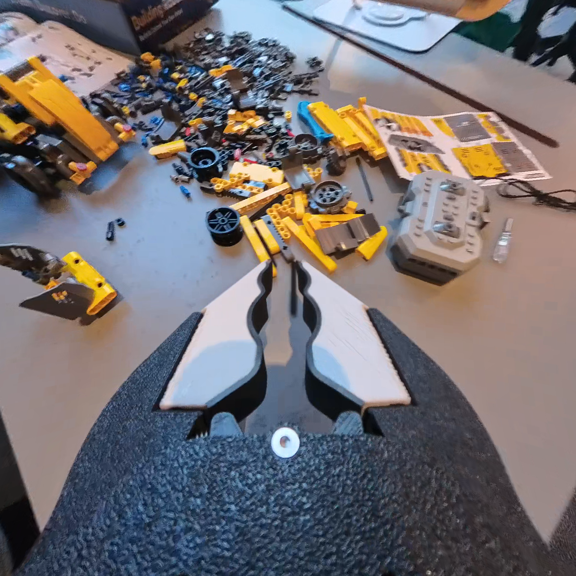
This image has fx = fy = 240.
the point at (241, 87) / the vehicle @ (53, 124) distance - 21.0 centimeters
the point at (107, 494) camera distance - 4.7 centimeters
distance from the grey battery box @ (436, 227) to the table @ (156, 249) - 24.1 centimeters
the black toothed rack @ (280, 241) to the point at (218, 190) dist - 8.6 centimeters
